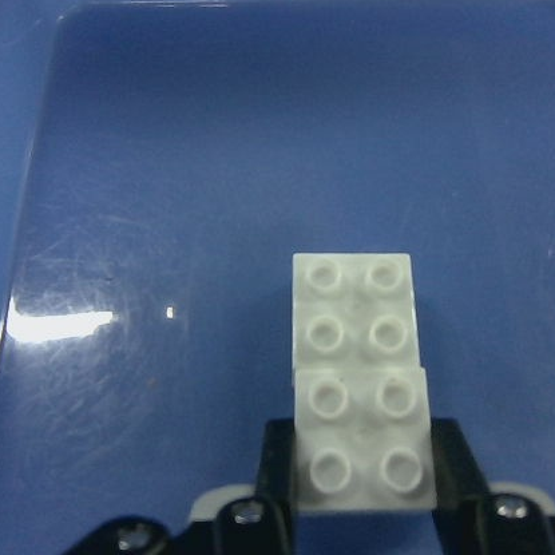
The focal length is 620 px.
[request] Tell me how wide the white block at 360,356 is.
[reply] Something like 3.2 cm.
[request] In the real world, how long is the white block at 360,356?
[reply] It comes to about 6.3 cm.
